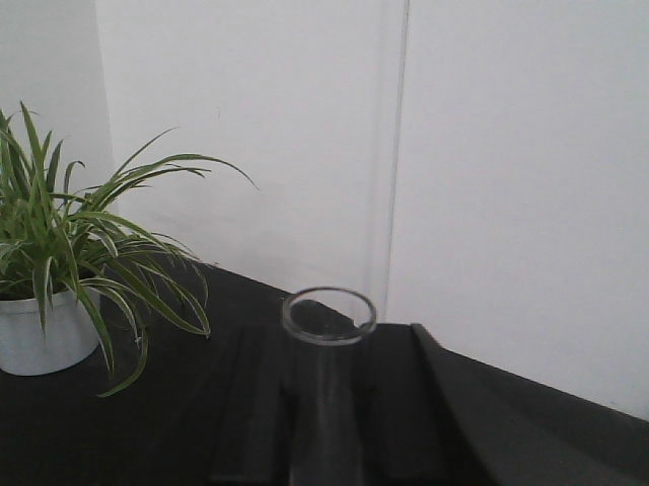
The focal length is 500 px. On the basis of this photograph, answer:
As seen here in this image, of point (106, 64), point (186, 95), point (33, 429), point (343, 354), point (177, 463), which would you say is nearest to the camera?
point (177, 463)

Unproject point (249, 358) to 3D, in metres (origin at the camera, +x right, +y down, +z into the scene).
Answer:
(-0.015, 0.027, 0.102)

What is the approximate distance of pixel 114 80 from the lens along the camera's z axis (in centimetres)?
110.5

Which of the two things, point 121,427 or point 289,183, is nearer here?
point 121,427

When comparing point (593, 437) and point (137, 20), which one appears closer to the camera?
point (593, 437)

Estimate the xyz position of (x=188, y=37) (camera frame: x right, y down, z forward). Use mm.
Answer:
(-254, -356, 943)

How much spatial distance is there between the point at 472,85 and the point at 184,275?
663mm

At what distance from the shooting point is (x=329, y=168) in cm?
83.8

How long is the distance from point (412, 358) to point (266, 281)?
0.910 metres

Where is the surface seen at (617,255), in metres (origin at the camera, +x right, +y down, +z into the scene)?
(0.361, 0.035, 0.626)

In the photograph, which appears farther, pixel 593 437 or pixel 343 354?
pixel 593 437

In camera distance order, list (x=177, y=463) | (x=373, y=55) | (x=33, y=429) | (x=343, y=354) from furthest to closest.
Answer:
(x=373, y=55)
(x=33, y=429)
(x=343, y=354)
(x=177, y=463)

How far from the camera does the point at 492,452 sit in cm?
7.0

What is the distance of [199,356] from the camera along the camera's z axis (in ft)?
2.495

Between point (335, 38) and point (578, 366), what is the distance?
0.586 m

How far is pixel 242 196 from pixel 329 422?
0.897 meters

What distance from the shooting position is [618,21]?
1.853 ft

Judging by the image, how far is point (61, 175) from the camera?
108.4cm

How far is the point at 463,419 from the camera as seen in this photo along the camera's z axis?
0.257 ft

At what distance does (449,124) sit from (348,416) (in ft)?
2.154

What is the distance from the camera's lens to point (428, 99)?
2.331 ft

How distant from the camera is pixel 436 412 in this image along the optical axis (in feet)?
0.285

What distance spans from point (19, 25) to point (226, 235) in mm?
553
